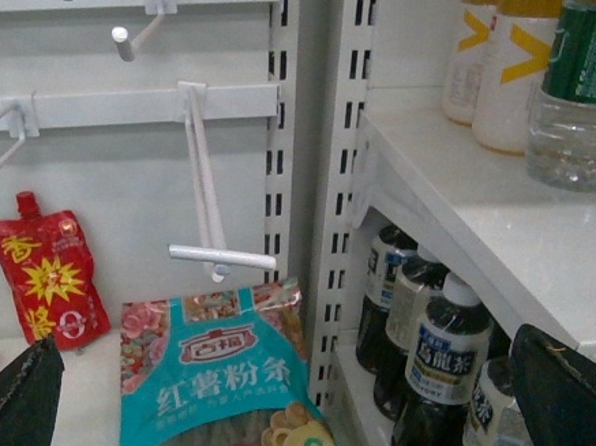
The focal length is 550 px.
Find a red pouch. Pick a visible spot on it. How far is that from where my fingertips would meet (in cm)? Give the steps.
Where the fingertips would meet: pixel (283, 365), depth ≈ 10.0 cm
Red pouch: pixel (44, 253), depth ≈ 56.4 cm
Forward = object depth − fingertip depth = 56.4 − 10.0 = 46.4 cm
Right of the fingertips ≈ -20.6 cm
Down from the fingertips ≈ -1.1 cm
Total distance = √(forward² + right² + down²) = √(46.4² + (-20.6)² + (-1.1)²) = 50.8 cm
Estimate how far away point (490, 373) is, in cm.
39.7
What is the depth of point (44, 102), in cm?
46.8
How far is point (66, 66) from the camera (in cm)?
47.8
